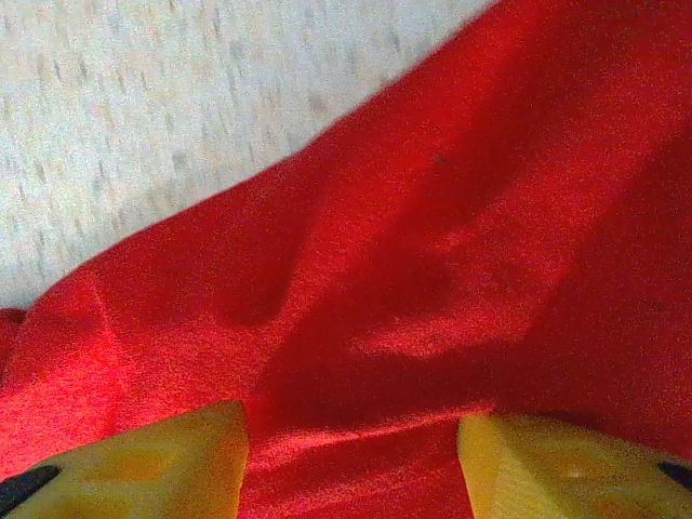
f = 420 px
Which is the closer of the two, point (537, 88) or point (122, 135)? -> Pretty sure it's point (537, 88).
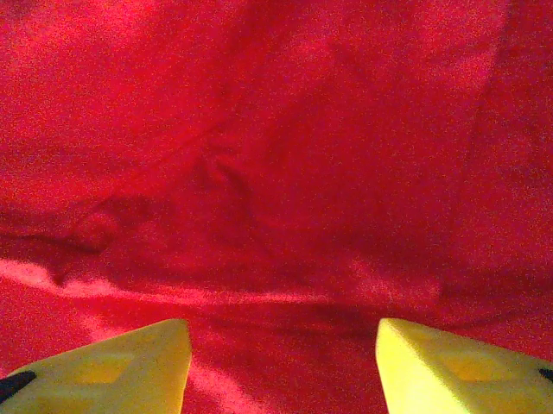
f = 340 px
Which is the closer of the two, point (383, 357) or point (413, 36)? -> Pretty sure it's point (383, 357).
